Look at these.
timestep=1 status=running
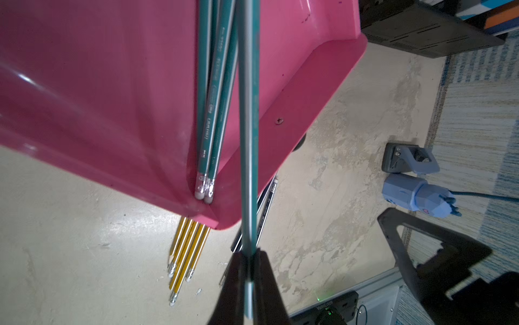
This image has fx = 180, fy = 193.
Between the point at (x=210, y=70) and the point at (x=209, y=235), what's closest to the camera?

the point at (x=210, y=70)

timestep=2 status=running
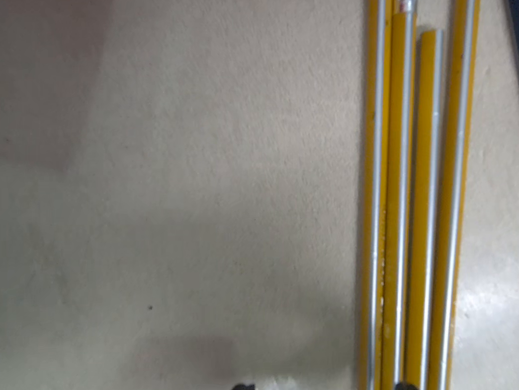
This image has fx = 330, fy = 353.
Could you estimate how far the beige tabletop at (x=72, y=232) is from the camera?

4.8in

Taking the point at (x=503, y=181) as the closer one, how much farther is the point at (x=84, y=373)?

1.2in

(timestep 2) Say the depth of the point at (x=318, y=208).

4.1in

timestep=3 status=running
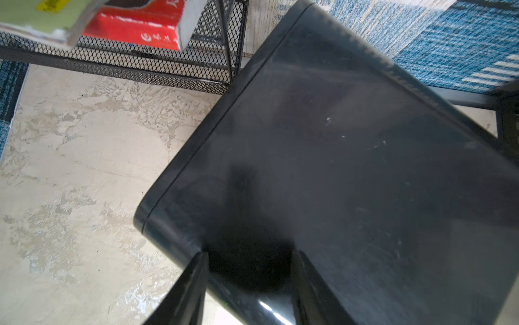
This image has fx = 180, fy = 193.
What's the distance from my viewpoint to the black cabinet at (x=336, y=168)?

4.3in

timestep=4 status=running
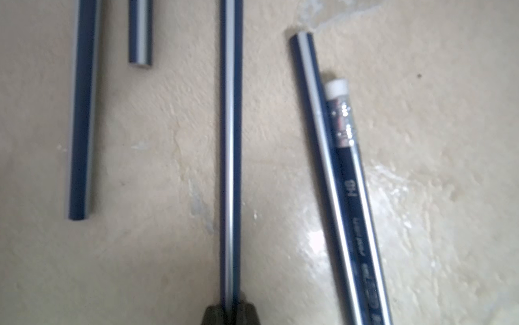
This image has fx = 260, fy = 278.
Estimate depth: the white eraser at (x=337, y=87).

3.2in

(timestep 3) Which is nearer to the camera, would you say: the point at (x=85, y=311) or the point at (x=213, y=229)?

the point at (x=213, y=229)

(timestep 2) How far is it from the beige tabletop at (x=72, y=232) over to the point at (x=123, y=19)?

2.5in

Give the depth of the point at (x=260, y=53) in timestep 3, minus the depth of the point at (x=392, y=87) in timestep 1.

-8.3in

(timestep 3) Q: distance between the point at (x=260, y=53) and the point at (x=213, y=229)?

4.2in

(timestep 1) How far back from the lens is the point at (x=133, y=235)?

8.3in

